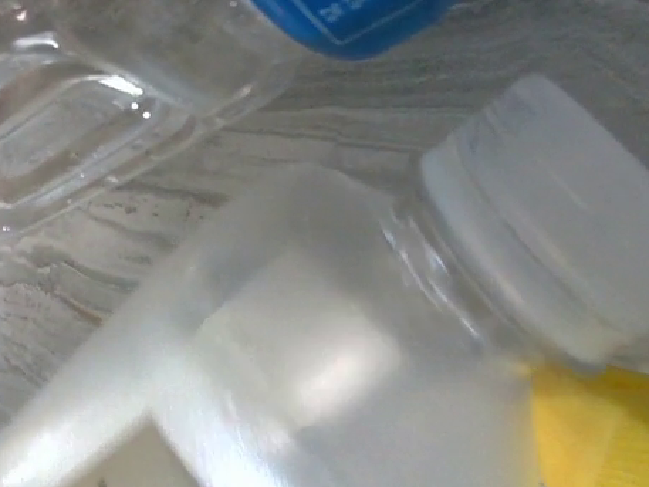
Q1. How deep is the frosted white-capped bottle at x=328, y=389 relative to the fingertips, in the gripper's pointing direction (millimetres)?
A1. 12mm

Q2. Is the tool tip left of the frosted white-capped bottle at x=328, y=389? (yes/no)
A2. Yes

